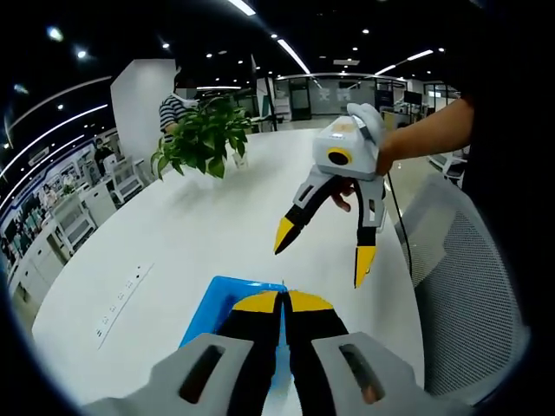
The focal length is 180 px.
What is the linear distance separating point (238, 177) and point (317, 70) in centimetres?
602.9

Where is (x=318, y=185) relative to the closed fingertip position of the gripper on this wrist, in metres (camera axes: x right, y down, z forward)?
(0.045, -0.090, 0.120)

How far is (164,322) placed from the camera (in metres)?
0.23

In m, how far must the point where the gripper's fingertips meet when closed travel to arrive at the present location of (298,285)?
0.20

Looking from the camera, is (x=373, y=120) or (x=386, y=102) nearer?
(x=373, y=120)

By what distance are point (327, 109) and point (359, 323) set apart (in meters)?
6.46

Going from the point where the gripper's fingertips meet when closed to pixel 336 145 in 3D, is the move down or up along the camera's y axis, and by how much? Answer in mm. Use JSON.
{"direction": "up", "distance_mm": 122}

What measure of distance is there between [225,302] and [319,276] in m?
0.17

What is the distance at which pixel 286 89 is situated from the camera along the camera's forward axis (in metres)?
5.36

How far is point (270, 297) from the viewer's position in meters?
0.10

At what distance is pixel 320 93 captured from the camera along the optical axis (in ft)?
16.95

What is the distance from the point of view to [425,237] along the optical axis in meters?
0.31

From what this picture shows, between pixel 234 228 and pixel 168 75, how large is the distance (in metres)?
3.59

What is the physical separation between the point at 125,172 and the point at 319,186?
2841 millimetres

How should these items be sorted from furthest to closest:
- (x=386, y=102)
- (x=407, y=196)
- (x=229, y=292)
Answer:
(x=386, y=102) → (x=407, y=196) → (x=229, y=292)

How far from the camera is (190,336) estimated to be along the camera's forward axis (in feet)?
0.60

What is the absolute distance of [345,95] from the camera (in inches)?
196.46

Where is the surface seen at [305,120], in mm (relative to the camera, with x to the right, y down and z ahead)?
(844, -3069, 5785)

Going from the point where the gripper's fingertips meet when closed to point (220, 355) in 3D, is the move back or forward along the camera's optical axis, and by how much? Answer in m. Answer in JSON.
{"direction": "back", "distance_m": 0.067}

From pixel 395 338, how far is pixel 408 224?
26.6cm

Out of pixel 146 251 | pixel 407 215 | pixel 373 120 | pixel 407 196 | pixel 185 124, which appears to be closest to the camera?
pixel 373 120

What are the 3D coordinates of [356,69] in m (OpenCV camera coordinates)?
(2.438, -4.486, 4.271)

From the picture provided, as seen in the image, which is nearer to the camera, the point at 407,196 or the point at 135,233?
the point at 135,233

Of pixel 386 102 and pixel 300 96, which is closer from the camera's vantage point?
pixel 386 102

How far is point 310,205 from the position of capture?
236 mm

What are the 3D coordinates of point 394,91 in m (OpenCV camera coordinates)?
(3.663, -3.810, 4.190)

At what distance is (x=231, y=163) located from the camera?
3.087 feet
